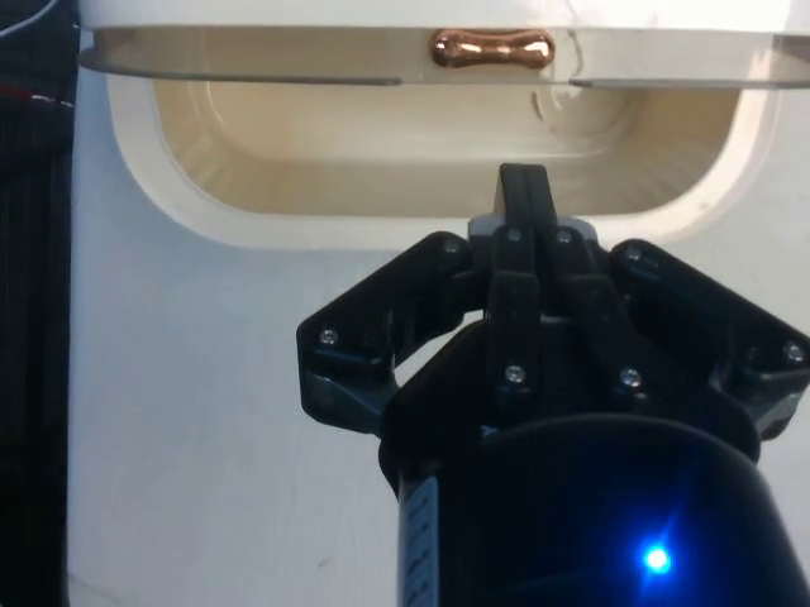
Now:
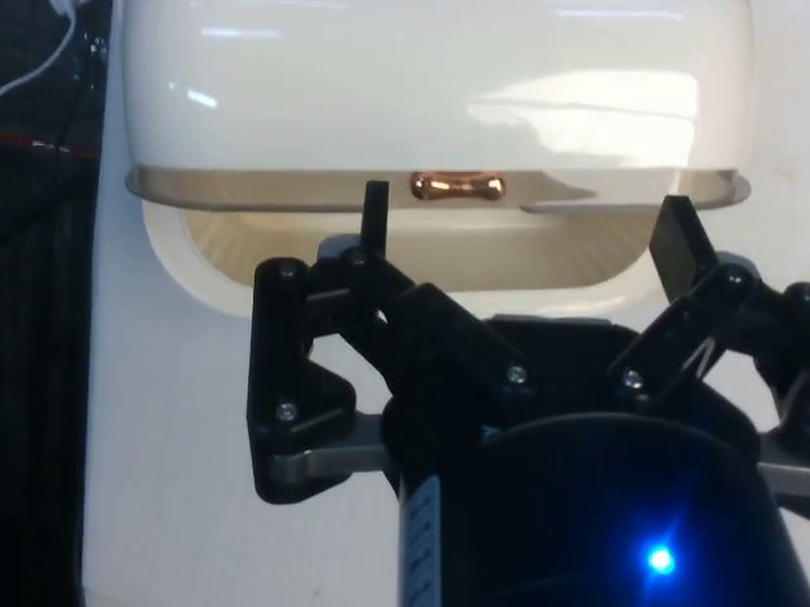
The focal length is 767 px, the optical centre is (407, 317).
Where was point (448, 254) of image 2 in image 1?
[472, 187]
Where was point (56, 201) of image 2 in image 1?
[52, 153]
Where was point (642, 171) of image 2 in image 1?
[729, 34]
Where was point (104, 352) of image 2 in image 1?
[85, 298]
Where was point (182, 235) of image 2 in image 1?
[159, 144]
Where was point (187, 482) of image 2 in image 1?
[180, 446]
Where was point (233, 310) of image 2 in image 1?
[219, 237]
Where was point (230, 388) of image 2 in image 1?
[226, 342]
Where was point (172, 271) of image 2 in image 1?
[148, 188]
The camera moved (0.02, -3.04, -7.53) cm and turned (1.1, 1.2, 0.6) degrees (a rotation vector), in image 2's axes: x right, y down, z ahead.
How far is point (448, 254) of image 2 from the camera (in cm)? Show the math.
Same point in image 1: (472, 187)
Lens distortion: small
Corrected for the turn = (472, 187) rotated by (-1.1, -1.2, -0.6) degrees = (454, 202)
Parallax in y = 202 - 254 = -52 px
Pixels from centre = 202 - 317 = -115 px
Depth = (focal length × move down - pixels from centre × move ahead) / parallax = (767 × (-3.04) - (-115) × (-7.53)) / (-52) = (-2331.68 - 865.95) / (-52) = -3197.63 / (-52) = 61.5 cm
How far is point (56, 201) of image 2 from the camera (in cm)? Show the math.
Same point in image 1: (52, 153)
Lens distortion: small
Corrected for the turn = (52, 153) rotated by (-1.1, -1.2, -0.6) degrees = (32, 171)
Parallax in y = 171 - 201 = -30 px
Pixels from centre = 171 - 317 = -146 px
Depth = (focal length × move down - pixels from centre × move ahead) / parallax = (767 × (-3.04) - (-146) × (-7.53)) / (-30) = (-2331.68 - 1099.38) / (-30) = -3431.06 / (-30) = 114.4 cm
